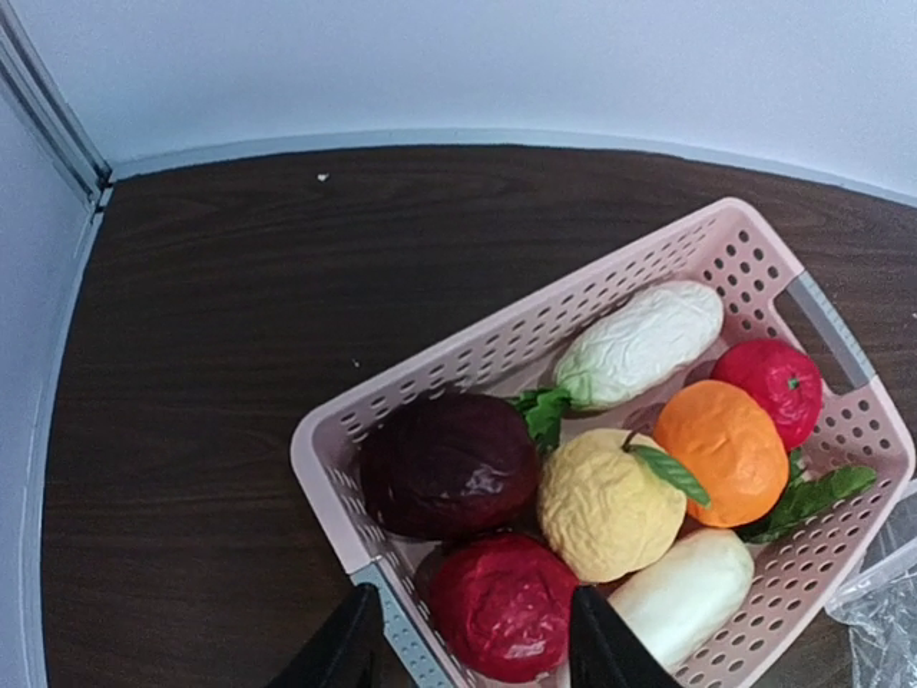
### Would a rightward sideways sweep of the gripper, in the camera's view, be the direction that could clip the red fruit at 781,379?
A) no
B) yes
B

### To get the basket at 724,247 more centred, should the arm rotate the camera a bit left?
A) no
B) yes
A

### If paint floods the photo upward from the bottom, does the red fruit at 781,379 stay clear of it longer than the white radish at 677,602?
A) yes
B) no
A

